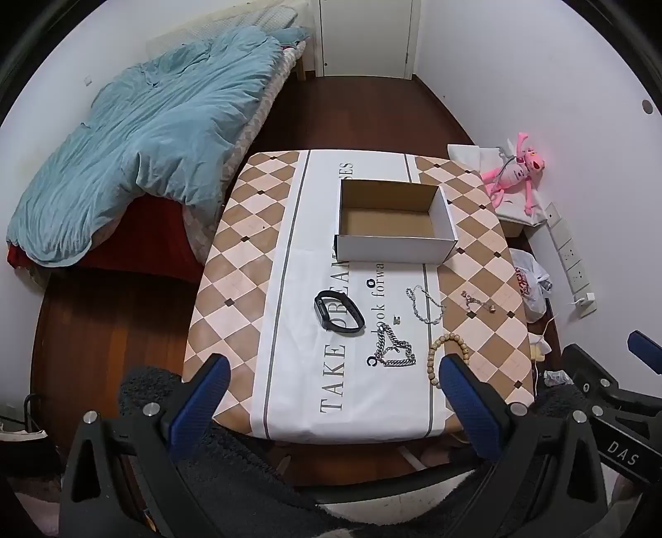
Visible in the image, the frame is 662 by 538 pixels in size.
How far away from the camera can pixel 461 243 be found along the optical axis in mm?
422

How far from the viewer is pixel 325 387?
12.67 inches

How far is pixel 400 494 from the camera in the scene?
0.26 meters

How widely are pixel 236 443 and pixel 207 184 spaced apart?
18.32 inches

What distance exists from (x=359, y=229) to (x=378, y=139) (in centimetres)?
115.3

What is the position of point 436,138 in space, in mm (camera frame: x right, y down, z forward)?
(654, -897, 1321)

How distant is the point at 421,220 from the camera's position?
44.0cm

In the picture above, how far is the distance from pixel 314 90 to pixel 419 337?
2.17 meters

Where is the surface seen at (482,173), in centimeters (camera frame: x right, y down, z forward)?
(65.5, -47.5, 90.1)

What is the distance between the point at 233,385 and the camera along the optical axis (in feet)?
1.05

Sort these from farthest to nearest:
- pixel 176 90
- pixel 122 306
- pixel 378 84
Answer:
pixel 378 84
pixel 122 306
pixel 176 90

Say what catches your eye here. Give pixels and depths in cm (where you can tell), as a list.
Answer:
- chunky silver chain (391,350)
- bench (248,257): 41.7 cm
- black wristband (339,317): 36.7 cm

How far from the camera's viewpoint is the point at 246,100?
0.57 m

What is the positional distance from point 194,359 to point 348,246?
0.29 meters

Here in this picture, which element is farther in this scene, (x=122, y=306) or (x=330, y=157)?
(x=122, y=306)

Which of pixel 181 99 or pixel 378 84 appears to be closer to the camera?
pixel 181 99

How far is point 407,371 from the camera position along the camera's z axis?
0.33 m

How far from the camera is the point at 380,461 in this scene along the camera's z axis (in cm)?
61.3
